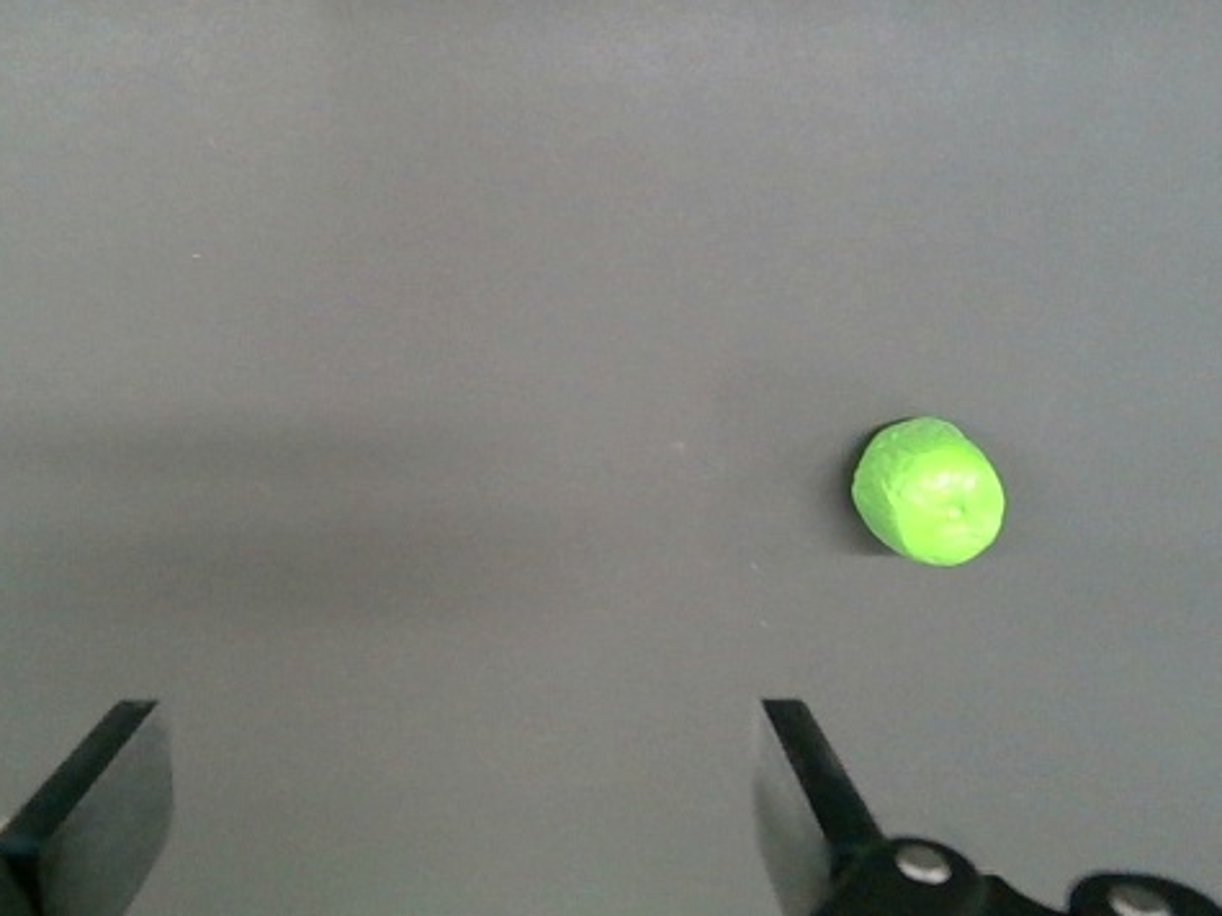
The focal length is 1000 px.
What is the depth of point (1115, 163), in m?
0.54
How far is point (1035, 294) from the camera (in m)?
0.55
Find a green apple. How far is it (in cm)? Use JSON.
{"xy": [927, 490], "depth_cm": 50.9}
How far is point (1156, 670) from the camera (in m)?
0.60
